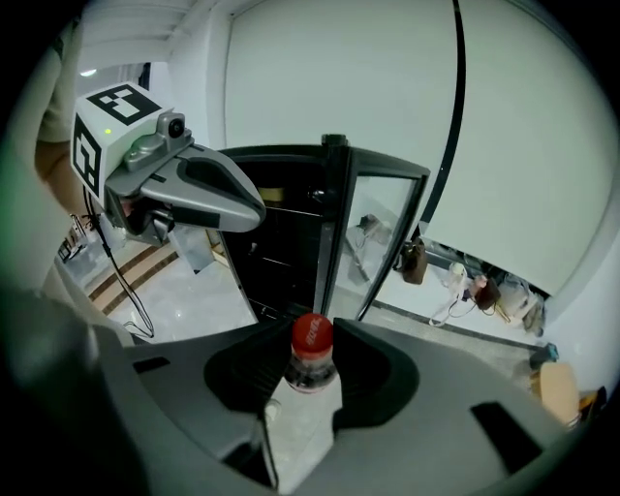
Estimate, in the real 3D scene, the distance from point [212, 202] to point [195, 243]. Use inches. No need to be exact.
63 inches
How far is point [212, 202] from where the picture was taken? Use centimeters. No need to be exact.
10 centimeters
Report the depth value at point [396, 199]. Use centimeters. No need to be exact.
37 centimeters
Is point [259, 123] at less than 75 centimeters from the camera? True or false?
false
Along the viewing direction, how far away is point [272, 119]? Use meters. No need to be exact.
0.89 meters
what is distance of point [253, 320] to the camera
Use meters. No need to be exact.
1.03 meters
